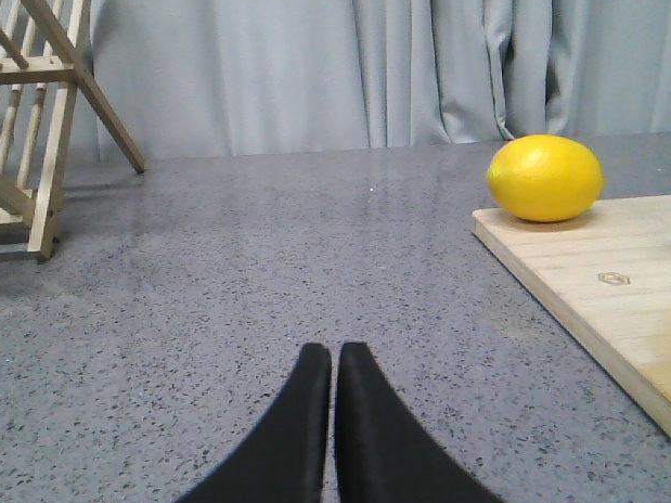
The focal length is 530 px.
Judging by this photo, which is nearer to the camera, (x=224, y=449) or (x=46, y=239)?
(x=224, y=449)

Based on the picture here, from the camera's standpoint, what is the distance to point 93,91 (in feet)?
1.733

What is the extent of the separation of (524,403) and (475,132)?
576 mm

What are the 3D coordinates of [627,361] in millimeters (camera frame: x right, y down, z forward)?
(133, 50, 249)

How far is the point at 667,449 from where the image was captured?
22.2 cm

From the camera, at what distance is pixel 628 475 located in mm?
212

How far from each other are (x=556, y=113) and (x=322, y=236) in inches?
18.71

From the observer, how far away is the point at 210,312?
1.128 ft

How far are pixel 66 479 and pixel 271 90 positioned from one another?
1.977 feet

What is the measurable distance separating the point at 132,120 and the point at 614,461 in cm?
69.1

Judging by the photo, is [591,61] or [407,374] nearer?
[407,374]

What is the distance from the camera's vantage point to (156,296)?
368 millimetres

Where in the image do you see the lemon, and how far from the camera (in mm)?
(545,178), 369 mm

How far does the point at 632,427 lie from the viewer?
0.770ft

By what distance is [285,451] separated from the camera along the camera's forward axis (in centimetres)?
7.4

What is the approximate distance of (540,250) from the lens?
361 millimetres

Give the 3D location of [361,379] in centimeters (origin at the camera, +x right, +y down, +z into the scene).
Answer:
(0.5, 2.3, 9.6)

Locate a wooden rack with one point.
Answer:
(38, 120)

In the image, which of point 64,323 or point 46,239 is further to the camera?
point 46,239
